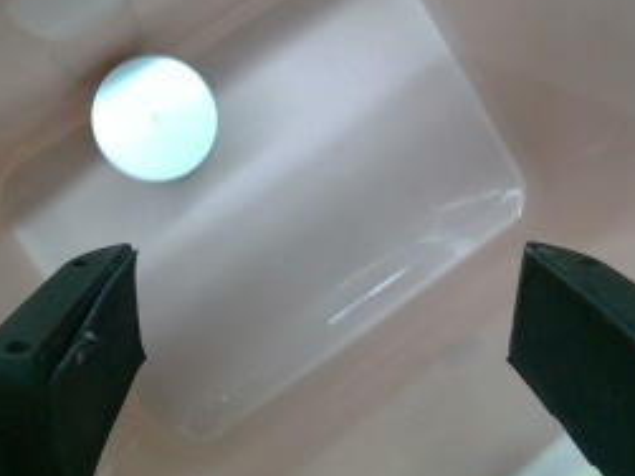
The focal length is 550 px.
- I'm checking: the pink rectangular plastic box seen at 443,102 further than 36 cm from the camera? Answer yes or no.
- no
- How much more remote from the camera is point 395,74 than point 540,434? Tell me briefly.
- Something like 11.0 cm.
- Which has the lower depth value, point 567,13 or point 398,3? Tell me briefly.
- The closer one is point 567,13.
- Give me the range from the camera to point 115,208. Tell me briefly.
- That's 22.4 cm.
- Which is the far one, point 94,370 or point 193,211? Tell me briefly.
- Point 193,211, by depth.
